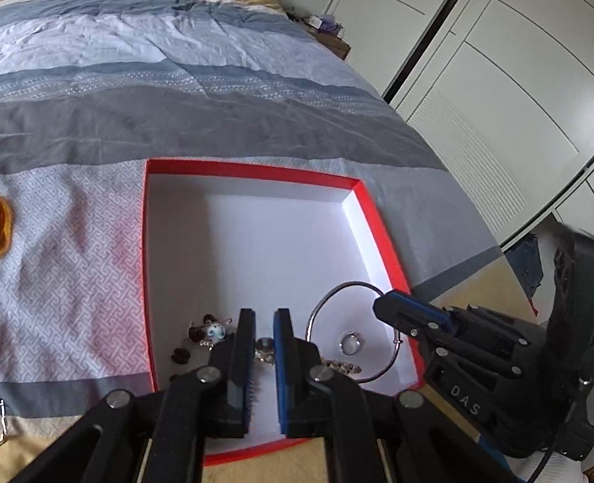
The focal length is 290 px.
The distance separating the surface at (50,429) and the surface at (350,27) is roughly 1998 millimeters.
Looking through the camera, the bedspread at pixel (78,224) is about 179 millimeters away.
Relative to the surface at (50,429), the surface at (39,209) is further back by 67 millimeters.
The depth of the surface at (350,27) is 1420 millimeters.
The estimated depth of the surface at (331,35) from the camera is 1442 millimeters.
